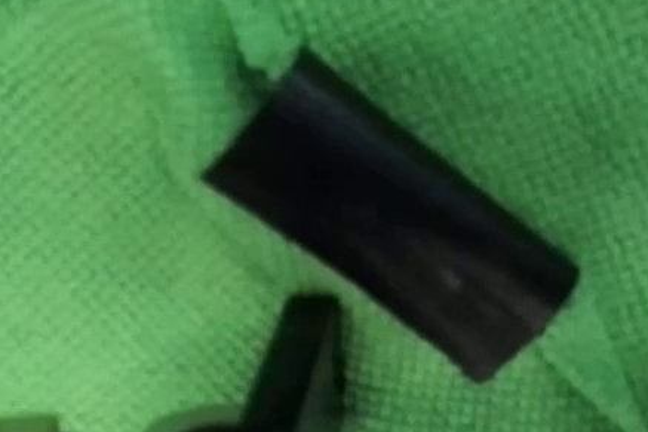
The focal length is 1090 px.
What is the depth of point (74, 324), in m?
0.160
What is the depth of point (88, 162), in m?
0.153
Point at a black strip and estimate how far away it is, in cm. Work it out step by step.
Position in the image: (392, 217)
Opposite edges: (255, 114), (536, 338)
Span in the image = sqrt((536 - 255)^2 + (338 - 114)^2) = 359 px
Real span: about 4.8 cm
Depth = focal length * real span / span in the image = 1090 * 4.8 / 359 = 14.6 cm
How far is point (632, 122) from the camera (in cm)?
15.1
